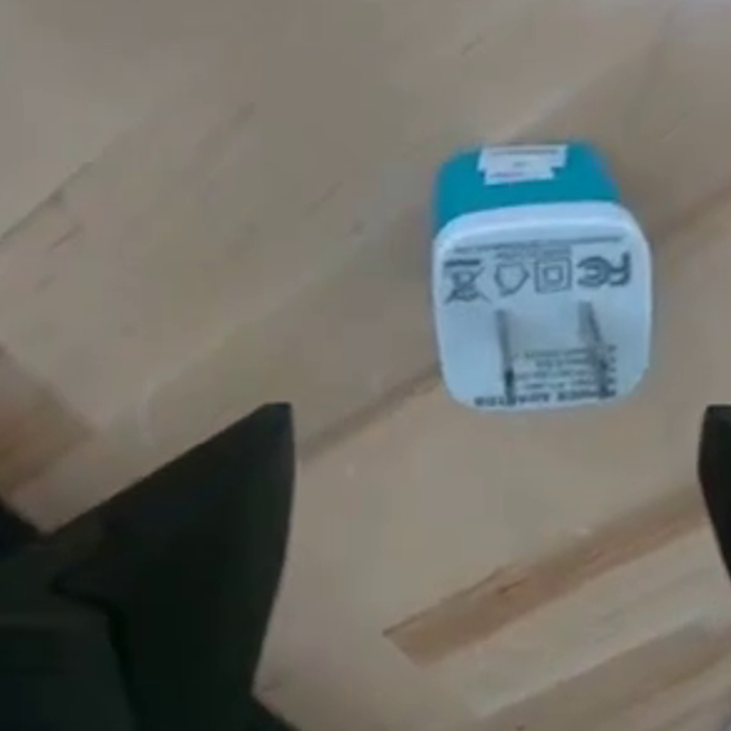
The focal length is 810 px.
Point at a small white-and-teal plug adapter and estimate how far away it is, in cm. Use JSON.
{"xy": [540, 310], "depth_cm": 16.5}
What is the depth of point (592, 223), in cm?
15.6
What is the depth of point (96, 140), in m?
0.19
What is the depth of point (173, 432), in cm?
22.2
